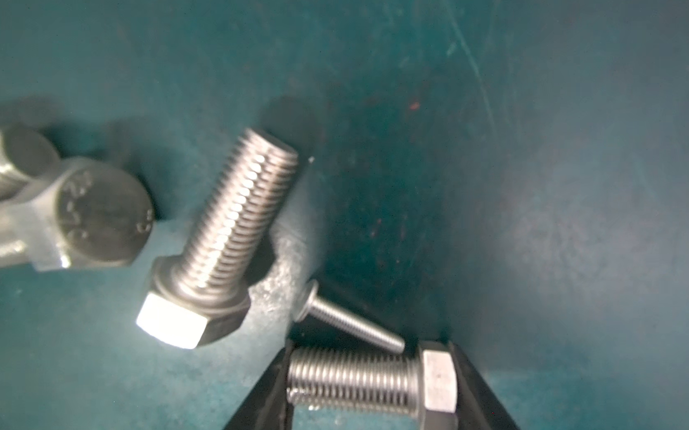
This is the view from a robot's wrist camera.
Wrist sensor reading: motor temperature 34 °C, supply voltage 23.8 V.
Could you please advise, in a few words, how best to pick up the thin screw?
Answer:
Pinch gently across its shaft.
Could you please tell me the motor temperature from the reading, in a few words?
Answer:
34 °C
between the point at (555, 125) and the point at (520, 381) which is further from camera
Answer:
the point at (520, 381)
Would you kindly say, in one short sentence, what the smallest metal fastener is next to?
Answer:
The thin screw is next to the bolt between the gripper's fingers.
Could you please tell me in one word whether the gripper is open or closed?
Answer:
Open
